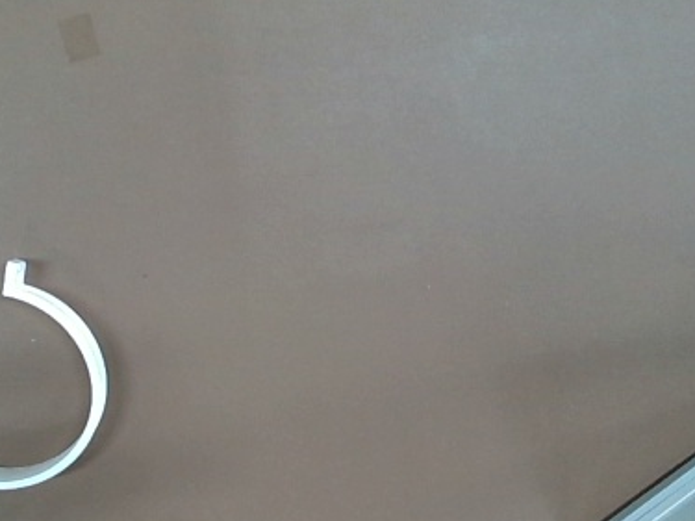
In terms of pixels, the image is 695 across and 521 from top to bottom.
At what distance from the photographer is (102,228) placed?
0.524 m

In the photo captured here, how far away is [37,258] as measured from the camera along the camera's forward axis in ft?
1.699

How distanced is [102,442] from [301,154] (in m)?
0.270

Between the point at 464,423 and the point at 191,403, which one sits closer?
the point at 191,403

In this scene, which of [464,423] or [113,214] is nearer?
[113,214]

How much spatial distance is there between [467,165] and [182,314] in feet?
0.795

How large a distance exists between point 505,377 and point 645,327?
0.118 metres

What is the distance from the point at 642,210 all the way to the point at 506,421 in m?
0.193

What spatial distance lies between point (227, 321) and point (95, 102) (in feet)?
0.612

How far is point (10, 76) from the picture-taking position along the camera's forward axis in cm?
50.3

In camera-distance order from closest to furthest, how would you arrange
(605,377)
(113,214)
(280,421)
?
(113,214) < (280,421) < (605,377)

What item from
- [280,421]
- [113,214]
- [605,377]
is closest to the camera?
[113,214]

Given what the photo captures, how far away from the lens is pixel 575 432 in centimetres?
59.9

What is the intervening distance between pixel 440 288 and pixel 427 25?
192 millimetres

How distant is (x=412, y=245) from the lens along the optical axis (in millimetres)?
562

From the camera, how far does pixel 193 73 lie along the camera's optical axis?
0.524m

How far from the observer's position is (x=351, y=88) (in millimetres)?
543

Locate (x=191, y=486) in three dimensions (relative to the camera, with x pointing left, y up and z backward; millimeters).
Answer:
(125, -182, -553)

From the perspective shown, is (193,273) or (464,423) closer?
(193,273)

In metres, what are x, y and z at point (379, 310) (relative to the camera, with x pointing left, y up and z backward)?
(-0.023, -0.040, -0.563)

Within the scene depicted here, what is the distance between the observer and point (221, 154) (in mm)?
532

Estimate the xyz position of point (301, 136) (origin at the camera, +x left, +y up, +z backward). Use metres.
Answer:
(0.035, 0.090, -0.541)

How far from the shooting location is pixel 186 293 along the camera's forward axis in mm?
538
